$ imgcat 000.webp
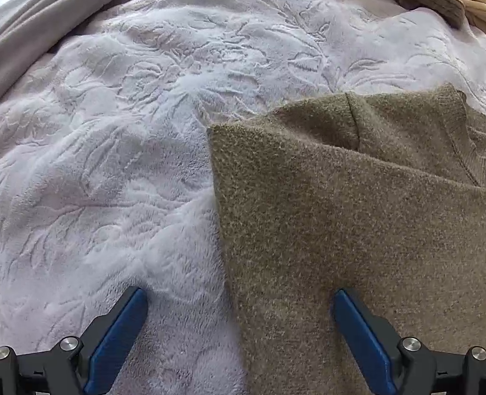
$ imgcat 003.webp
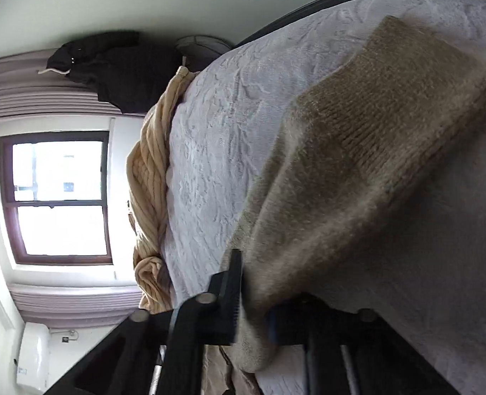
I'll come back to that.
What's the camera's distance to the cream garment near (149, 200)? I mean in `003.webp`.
About 23.5 inches
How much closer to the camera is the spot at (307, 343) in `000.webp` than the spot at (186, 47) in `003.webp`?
43.9 inches
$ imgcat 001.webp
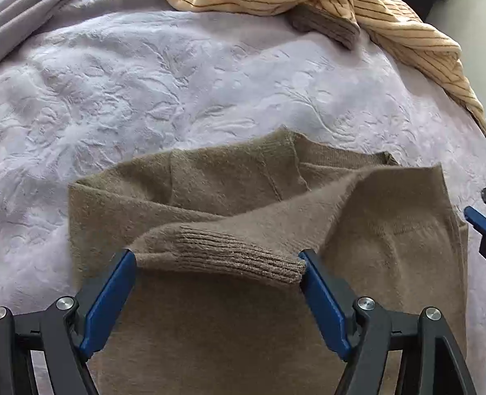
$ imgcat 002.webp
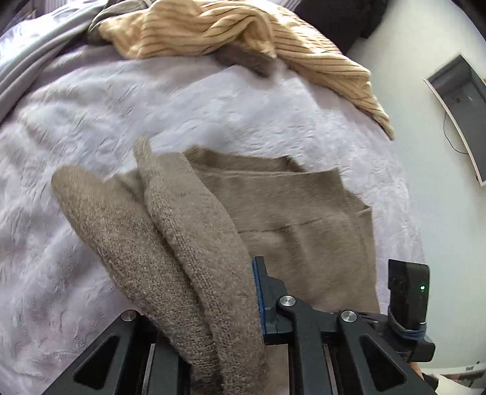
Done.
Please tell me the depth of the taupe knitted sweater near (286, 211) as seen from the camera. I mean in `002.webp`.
About 10.0 inches
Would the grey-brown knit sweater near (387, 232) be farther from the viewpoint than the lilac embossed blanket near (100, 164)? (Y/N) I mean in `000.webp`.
N
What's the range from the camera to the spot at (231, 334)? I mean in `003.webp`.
About 2.5 inches
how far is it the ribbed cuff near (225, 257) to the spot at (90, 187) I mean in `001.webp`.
About 4.5 inches
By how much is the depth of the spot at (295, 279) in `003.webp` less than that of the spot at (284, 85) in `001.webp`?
7.8 inches
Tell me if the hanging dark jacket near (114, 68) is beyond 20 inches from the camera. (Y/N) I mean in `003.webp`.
Y
